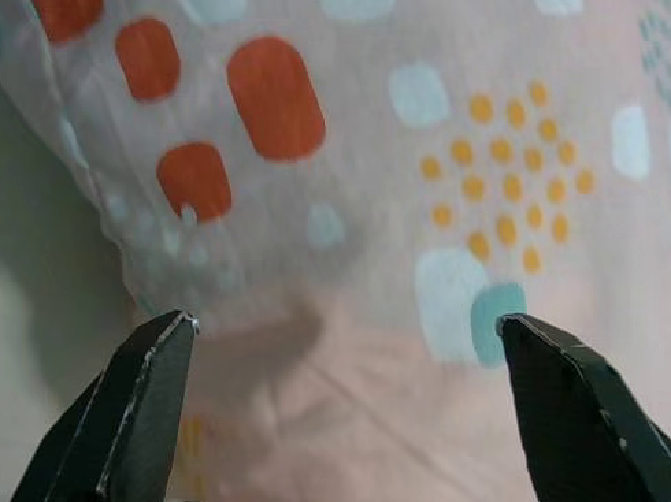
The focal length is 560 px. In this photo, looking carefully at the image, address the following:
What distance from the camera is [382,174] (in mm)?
159

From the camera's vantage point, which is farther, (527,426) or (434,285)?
(434,285)

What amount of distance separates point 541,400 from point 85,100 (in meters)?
0.143

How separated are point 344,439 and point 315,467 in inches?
0.50

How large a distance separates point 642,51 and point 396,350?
0.141 meters

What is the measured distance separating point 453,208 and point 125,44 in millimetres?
105

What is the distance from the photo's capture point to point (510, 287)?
6.69 inches

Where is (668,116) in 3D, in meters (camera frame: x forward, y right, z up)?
(0.211, 0.124, 0.050)

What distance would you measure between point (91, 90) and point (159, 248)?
5.0 centimetres

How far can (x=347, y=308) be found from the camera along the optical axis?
0.159 m

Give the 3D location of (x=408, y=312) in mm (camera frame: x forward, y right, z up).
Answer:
(163, 21, -18)

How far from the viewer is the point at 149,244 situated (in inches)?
6.63

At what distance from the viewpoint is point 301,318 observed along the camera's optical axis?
0.161m

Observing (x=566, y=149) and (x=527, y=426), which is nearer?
(x=527, y=426)

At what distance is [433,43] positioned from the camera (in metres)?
0.161

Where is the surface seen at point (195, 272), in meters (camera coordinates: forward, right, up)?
(0.167, -0.043, -0.007)

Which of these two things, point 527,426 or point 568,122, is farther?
point 568,122

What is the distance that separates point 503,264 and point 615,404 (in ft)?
0.301

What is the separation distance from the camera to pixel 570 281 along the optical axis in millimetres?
182

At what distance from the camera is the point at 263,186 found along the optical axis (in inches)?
6.26

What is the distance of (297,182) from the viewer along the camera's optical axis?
0.518 ft
